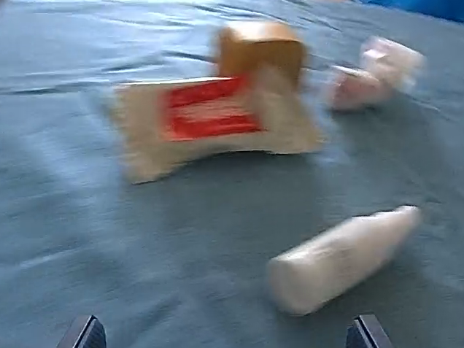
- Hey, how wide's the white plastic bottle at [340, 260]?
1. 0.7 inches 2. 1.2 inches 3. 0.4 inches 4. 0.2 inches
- 2. 1.2 inches
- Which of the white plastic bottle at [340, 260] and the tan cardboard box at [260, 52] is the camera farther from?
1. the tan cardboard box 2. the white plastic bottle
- 1. the tan cardboard box
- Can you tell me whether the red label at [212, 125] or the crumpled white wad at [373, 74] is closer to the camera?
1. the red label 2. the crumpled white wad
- 1. the red label
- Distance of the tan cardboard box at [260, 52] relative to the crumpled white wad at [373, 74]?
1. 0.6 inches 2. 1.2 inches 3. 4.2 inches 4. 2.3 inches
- 3. 4.2 inches
